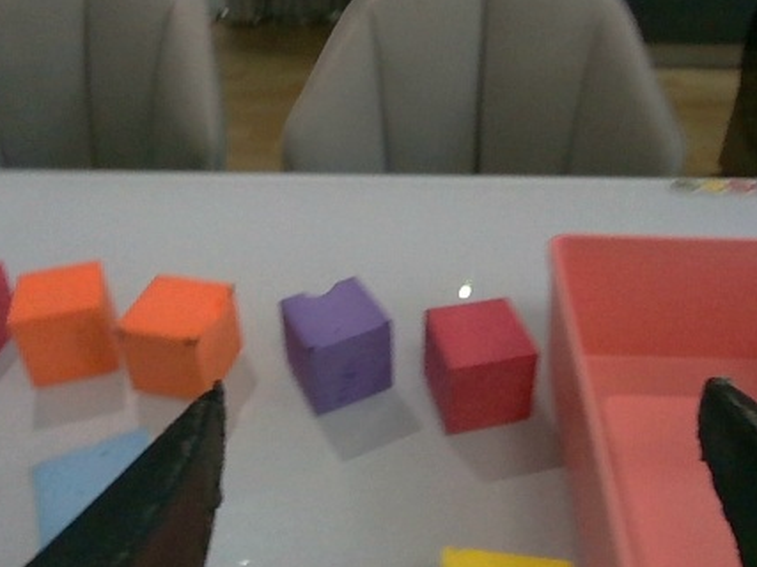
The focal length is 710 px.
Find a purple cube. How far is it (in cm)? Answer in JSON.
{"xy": [335, 332], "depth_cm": 45.6}
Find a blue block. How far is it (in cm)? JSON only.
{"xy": [68, 482], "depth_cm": 38.7}
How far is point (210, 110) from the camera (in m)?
0.844
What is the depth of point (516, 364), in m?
0.443
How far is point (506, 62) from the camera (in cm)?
90.6
